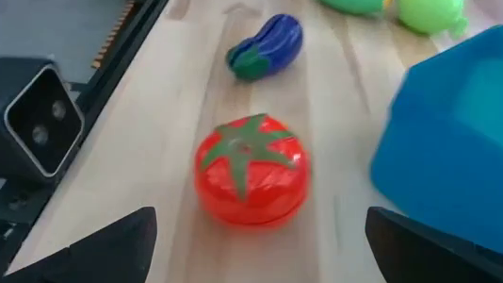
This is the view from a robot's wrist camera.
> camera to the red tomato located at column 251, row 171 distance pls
12.6 cm
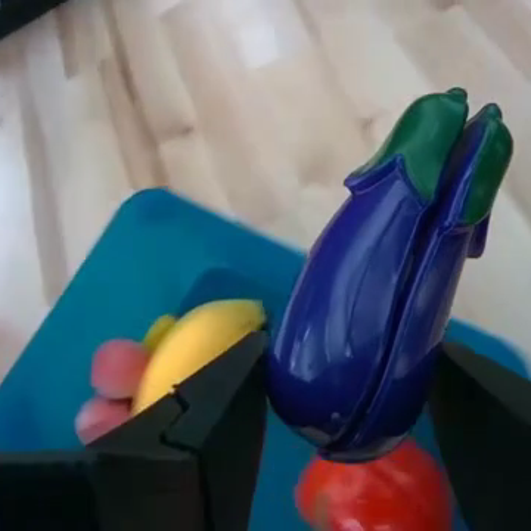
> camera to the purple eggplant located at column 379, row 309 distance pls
10.2 cm
